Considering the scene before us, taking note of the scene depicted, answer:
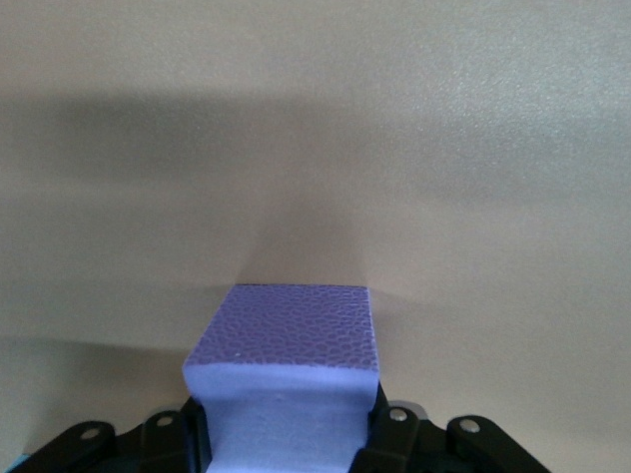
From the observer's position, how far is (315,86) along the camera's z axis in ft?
0.481

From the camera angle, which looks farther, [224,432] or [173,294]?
[173,294]

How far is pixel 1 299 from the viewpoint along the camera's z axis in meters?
0.185

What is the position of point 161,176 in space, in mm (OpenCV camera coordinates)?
(-64, -25, 161)

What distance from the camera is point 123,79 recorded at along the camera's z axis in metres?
0.151

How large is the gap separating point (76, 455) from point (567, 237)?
0.182 m

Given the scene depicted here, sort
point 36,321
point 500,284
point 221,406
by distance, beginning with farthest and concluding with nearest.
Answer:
point 36,321 > point 500,284 > point 221,406

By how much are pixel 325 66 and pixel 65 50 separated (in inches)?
3.99

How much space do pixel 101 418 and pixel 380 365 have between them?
0.492 ft

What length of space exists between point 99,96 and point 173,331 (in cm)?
10.7

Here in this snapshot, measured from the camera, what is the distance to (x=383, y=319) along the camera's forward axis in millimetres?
172

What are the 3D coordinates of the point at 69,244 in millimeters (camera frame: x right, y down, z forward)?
(-111, 4, 174)

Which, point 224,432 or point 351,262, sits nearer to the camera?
point 224,432

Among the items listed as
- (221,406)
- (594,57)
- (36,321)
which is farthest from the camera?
(36,321)

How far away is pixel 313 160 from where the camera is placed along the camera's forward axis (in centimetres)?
15.5

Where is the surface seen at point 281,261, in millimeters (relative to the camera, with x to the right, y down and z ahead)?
(-15, 11, 168)

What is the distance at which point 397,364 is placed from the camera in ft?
0.586

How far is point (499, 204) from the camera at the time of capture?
0.154 meters

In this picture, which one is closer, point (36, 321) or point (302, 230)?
point (302, 230)

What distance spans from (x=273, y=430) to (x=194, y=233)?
8.8 centimetres

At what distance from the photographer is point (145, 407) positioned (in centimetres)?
19.8

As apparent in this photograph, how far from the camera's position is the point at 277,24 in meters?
0.141

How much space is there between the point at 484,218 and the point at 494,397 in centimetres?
8.8
